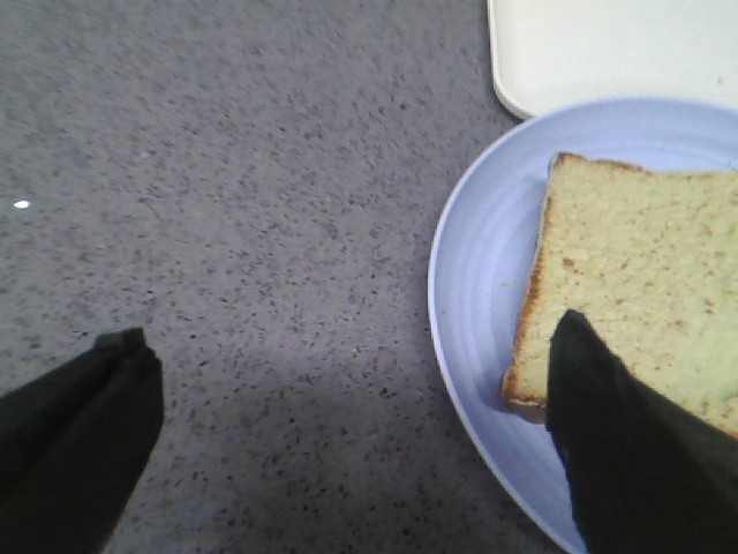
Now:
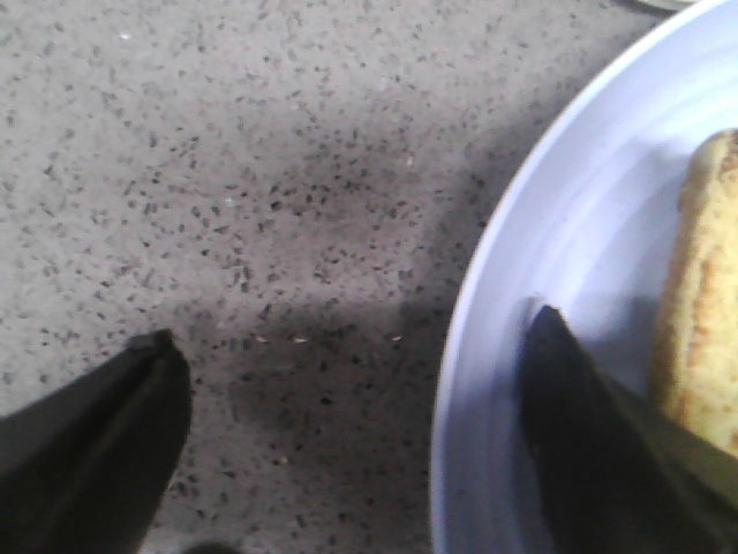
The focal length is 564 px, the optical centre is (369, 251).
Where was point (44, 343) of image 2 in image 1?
[228, 258]
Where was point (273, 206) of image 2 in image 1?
[349, 203]
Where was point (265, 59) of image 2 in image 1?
[348, 142]
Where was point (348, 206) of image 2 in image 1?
[387, 204]
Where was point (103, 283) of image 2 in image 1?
[261, 233]
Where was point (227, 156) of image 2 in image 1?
[327, 181]
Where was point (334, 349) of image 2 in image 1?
[378, 268]
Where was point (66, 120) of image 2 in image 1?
[249, 163]
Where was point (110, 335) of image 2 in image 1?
[262, 256]
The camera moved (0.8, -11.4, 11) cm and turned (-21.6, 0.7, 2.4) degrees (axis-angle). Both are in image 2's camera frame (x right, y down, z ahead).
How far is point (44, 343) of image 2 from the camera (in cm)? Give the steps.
Same point in image 1: (228, 258)
Lens distortion: small
With the camera's turn undone = (228, 258) rotated by (21.6, -0.7, -2.4) degrees = (206, 42)
Parallax in y = 42 − 343 = -301 px
Pixels from centre = 42 − 251 = -209 px
Depth = (focal length × move down − pixels from centre × move ahead) / parallax = (564 × (-11.4) − (-209) × 11) / (-301) = (-6429.6 − (-2299)) / (-301) = -4130.6 / (-301) = 13.7 cm
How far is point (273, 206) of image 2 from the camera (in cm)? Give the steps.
Same point in image 1: (349, 203)
Lens distortion: small
With the camera's turn undone = (349, 203) rotated by (21.6, -0.7, -2.4) degrees = (332, -29)
Parallax in y = -29 − 206 = -235 px
Pixels from centre = -29 − 251 = -280 px
Depth = (focal length × move down − pixels from centre × move ahead) / parallax = (564 × (-11.4) − (-280) × 11) / (-235) = (-6429.6 − (-3080)) / (-235) = -3349.6 / (-235) = 14.3 cm
